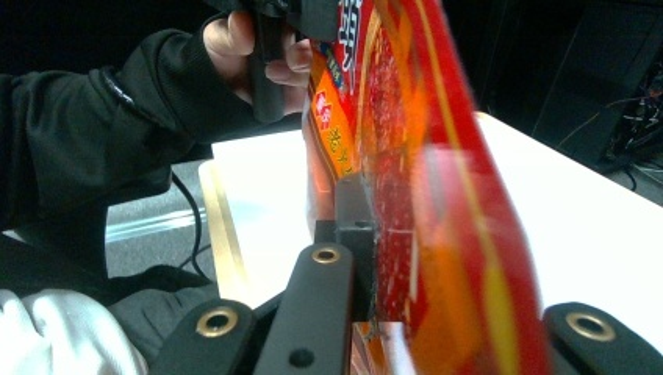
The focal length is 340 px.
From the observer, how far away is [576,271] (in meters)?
0.361

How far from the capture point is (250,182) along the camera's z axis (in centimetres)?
49.4

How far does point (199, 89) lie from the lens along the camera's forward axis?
10.16 inches

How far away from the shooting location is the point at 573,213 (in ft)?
1.443

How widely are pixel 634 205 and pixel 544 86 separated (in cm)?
126.4

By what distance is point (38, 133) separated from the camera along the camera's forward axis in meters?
0.321

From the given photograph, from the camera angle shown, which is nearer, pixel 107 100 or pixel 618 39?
pixel 107 100

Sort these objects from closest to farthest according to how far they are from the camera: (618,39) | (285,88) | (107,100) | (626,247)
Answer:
(285,88)
(107,100)
(626,247)
(618,39)

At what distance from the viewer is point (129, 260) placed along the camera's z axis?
123.5 centimetres

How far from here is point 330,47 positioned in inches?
5.53

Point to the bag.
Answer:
(422, 157)

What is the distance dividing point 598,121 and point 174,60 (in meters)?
1.711

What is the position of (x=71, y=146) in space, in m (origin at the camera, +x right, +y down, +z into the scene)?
(-0.250, -0.040, 0.324)

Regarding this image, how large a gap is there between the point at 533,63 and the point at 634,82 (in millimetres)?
360

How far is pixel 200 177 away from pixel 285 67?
342mm

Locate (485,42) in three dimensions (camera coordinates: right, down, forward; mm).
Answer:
(673, -628, 1470)

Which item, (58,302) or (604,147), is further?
(604,147)

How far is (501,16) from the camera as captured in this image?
4.538 ft
